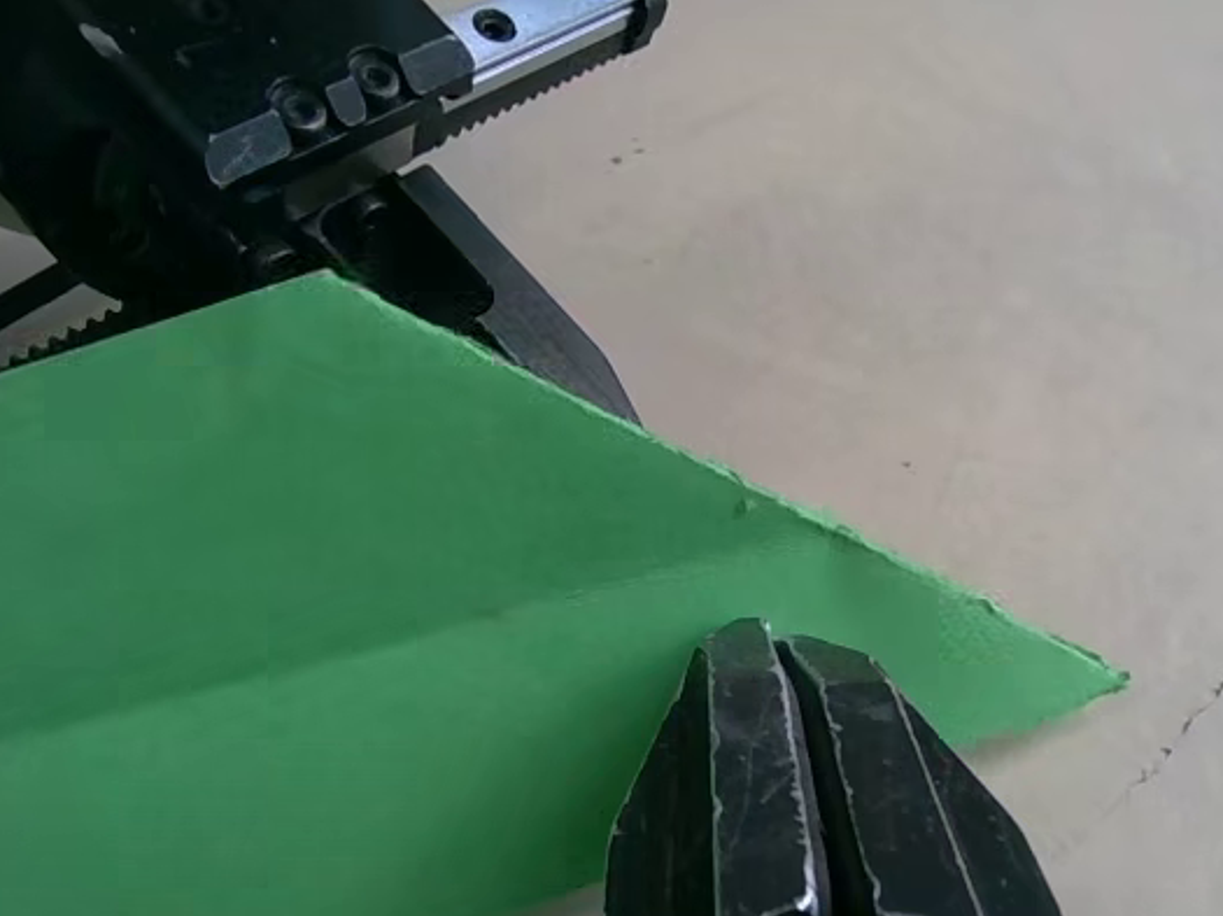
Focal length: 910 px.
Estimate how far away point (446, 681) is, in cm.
9.8
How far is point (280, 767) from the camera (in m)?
0.096
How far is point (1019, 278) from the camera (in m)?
0.159
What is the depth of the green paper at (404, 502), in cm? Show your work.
Actual size ≈ 6.9 cm
Edges: (323, 278), (548, 896)
Size in the image = √((548 - 323)² + (896 - 278)²) = 658 px
Depth = focal length × actual size / size in the image = 910 × 6.9 / 658 = 9.5 cm
